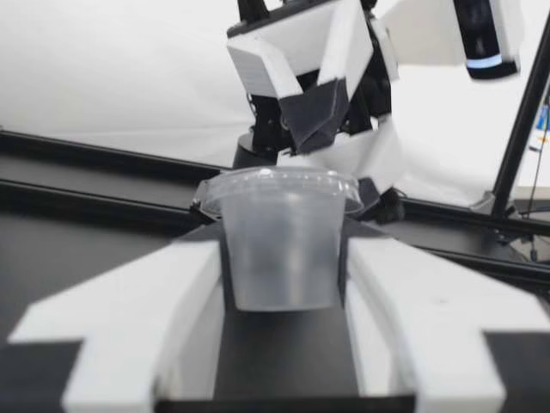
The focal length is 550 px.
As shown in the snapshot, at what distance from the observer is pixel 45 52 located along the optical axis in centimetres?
79.1

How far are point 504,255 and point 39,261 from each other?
1.664 ft

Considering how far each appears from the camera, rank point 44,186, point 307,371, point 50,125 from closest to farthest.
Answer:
point 307,371
point 44,186
point 50,125

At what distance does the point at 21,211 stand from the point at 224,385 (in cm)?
31.8

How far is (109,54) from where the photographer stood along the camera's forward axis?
2.681ft

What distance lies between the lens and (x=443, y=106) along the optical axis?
809 millimetres

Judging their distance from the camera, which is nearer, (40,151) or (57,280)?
(57,280)

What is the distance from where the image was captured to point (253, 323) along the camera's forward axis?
0.431m

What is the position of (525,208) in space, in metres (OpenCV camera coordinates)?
(0.350, 0.008, 0.822)

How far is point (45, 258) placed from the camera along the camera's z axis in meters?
0.472

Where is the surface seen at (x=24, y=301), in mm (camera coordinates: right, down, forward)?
(-199, 73, 407)

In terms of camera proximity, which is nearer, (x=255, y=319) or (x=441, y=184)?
(x=255, y=319)

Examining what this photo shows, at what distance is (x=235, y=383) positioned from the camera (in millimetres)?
363

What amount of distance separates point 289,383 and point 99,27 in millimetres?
633

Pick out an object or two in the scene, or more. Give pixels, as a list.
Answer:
- lid (279, 185)
- cup (283, 259)

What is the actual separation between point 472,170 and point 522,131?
0.395 ft

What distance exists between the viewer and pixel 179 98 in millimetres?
873

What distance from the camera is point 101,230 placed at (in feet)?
1.773
